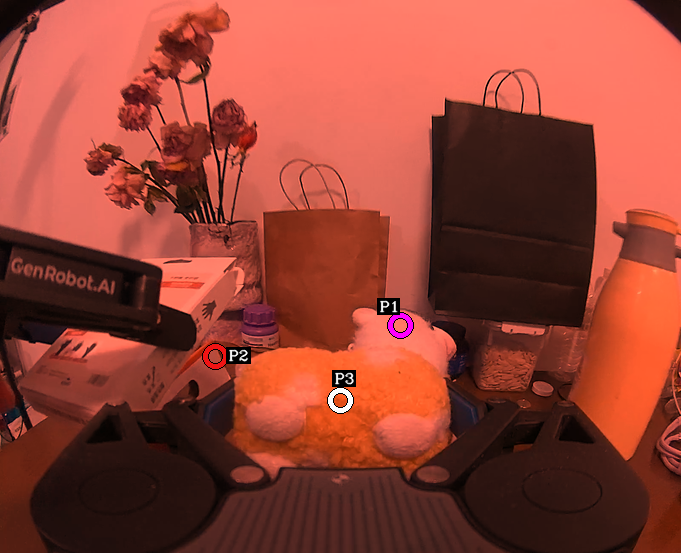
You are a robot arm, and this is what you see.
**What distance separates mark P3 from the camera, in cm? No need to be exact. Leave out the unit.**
9

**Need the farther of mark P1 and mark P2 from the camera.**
mark P2

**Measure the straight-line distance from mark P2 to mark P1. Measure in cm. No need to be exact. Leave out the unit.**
35

